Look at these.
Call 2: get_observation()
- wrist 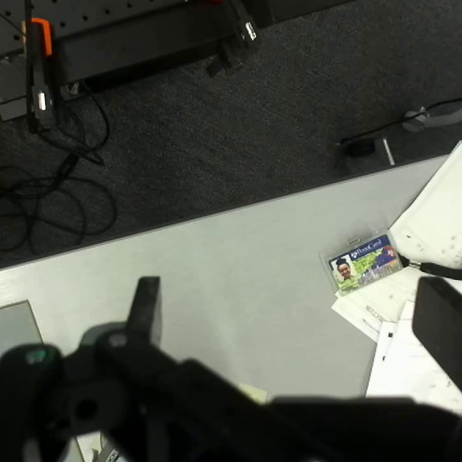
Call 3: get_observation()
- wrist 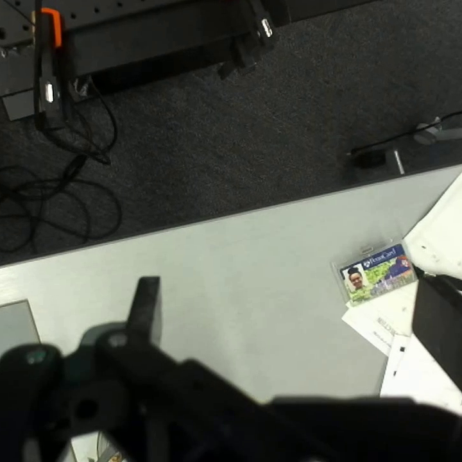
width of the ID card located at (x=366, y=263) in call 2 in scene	5.5 cm
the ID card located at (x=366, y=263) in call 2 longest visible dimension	8.8 cm
